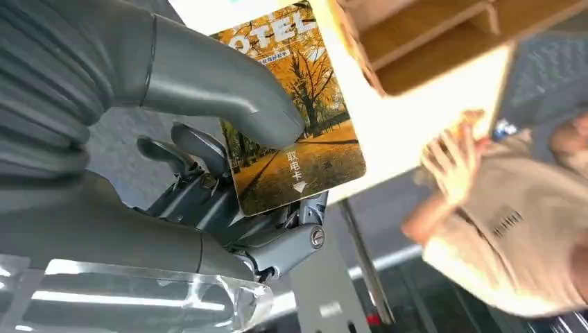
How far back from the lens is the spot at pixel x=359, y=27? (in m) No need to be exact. 0.29
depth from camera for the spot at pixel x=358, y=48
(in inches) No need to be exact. 10
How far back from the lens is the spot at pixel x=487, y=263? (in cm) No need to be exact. 66
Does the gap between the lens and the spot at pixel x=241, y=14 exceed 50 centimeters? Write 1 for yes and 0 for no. 0
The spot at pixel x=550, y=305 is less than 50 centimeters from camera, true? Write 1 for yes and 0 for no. 0
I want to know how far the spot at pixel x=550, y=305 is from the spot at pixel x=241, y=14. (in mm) 782
